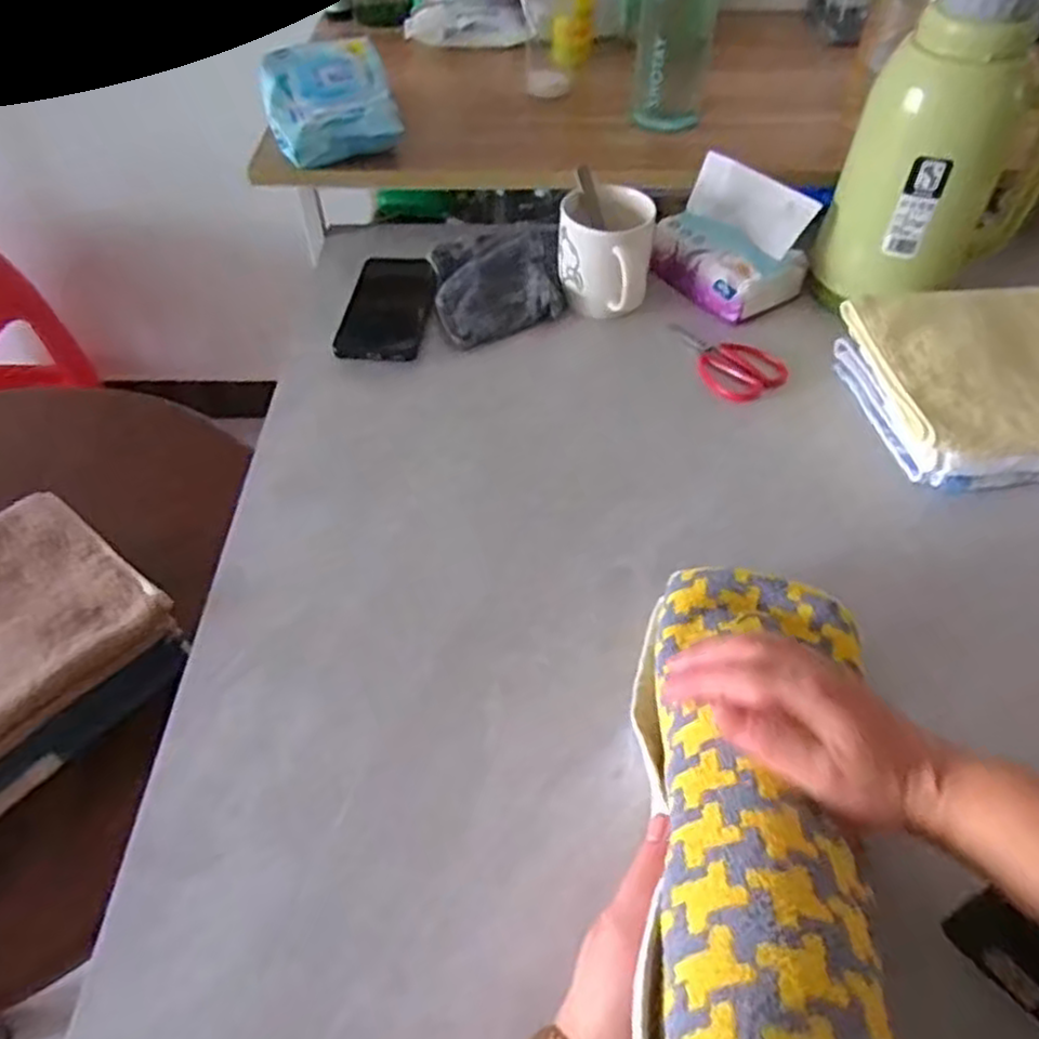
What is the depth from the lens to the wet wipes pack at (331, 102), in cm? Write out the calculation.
Edges: (266, 118), (390, 85)
Physical size across the line of sight ~ 12.9 cm
Size in the image = sqrt((390 - 266)**2 + (118 - 85)**2) = 128 px
Focal length ~ 760 px
Distance = focal length * physical size / size in the image = 760 * 12.9 / 128 = 76.6 cm
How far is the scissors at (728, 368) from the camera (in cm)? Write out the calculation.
Edges: (671, 330), (785, 364)
Physical size across the line of sight ~ 10.7 cm
Size in the image = sqrt((785 - 671)**2 + (364 - 330)**2) = 119 px
Distance = focal length * physical size / size in the image = 760 * 10.7 / 119 = 68.3 cm
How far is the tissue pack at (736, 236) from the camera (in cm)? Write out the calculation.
Edges: (658, 222), (800, 292)
Physical size across the line of sight ~ 15.1 cm
Size in the image = sqrt((800 - 658)**2 + (292 - 222)**2) = 158 px
Distance = focal length * physical size / size in the image = 760 * 15.1 / 158 = 72.6 cm
